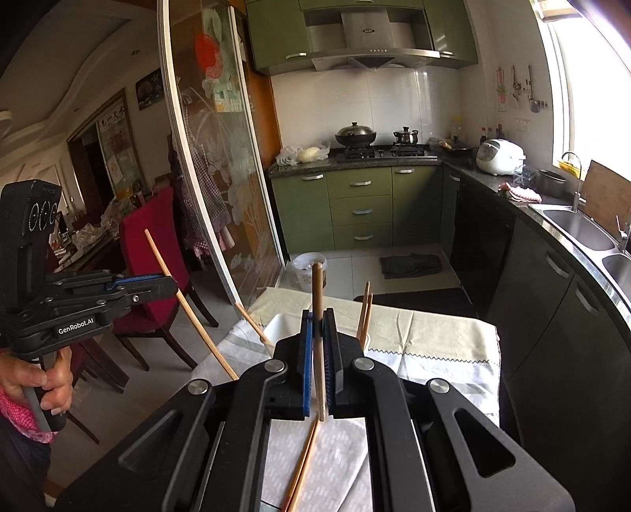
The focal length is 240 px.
- Along the viewing direction, how far away is the spot at pixel 279,117?
- 1.90 m.
- whats closer to the camera the spot at pixel 107,234 or the spot at pixel 192,194
- The spot at pixel 192,194.
- Going by depth from the camera, is the spot at pixel 409,193 the nearer one relative to the spot at pixel 142,332? (yes/no)
- No.
- Which is closer to the camera if you compare the spot at pixel 373,161 and the spot at pixel 469,359?
- The spot at pixel 469,359.
- Tell me the distance between the spot at pixel 279,117 and the spot at pixel 142,332.
- 1.98 m.
- I'm wondering how far the spot at pixel 192,194 is from the spot at pixel 469,359.
- 1.01 m.
- Estimate how far the spot at pixel 373,161 lies from the spot at pixel 107,234 in the physical scene.
- 2.04 m.
